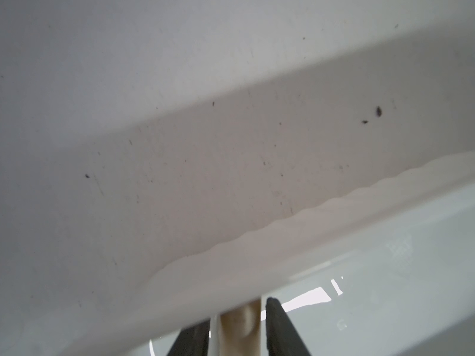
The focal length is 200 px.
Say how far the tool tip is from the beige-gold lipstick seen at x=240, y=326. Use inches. 0.4
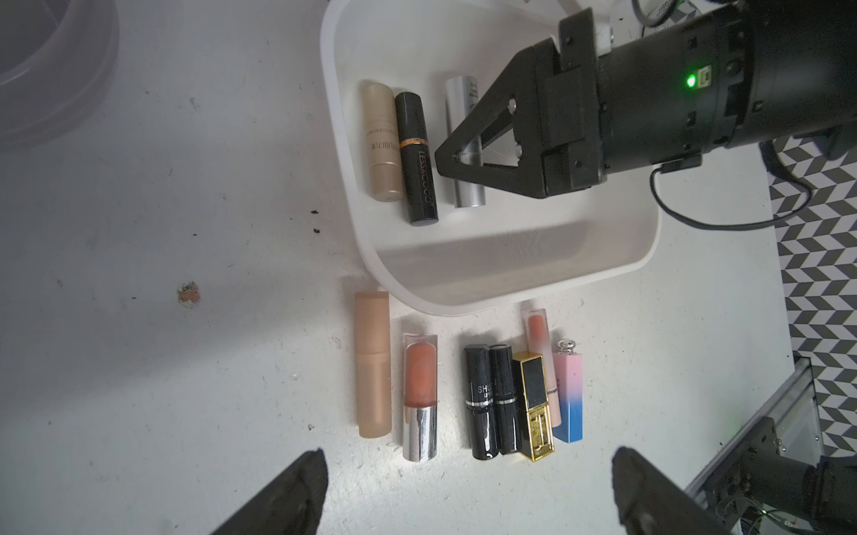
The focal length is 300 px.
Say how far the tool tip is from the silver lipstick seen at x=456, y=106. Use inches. 8.5
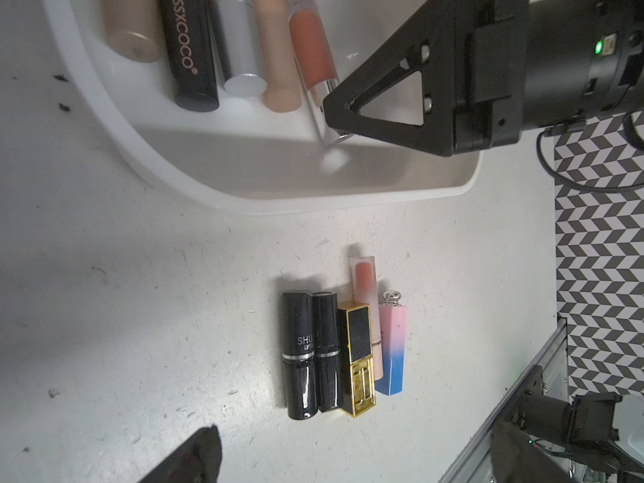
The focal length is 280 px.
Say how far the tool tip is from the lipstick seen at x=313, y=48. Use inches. 7.7
